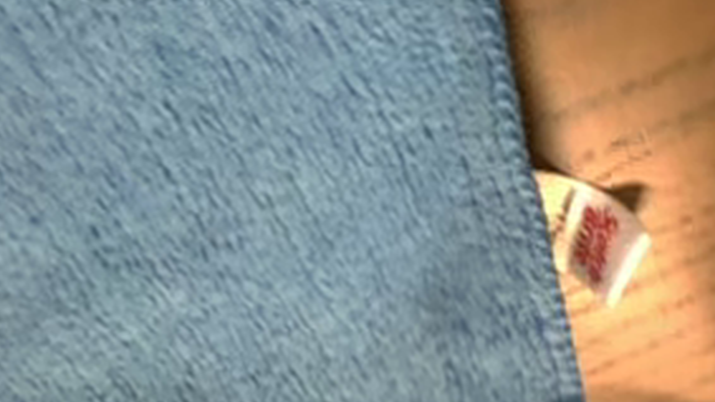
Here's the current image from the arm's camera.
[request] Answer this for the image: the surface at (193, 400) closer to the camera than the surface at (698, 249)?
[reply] No.
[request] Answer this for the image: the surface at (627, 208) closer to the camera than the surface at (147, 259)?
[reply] Yes.
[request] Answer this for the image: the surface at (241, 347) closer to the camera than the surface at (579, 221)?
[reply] No.
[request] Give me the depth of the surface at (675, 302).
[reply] It's 16.1 cm away.
